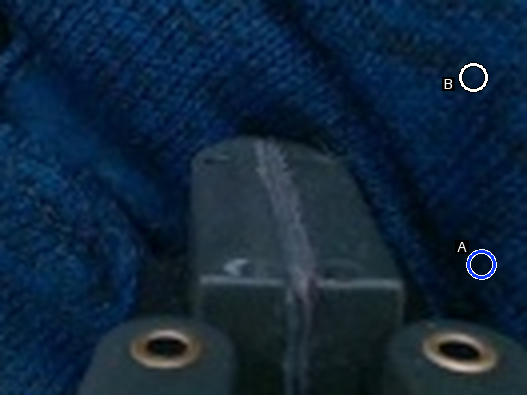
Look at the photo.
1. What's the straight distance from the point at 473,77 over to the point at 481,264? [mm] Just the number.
19
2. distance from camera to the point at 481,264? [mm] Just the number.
93
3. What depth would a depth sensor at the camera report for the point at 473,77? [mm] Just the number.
90
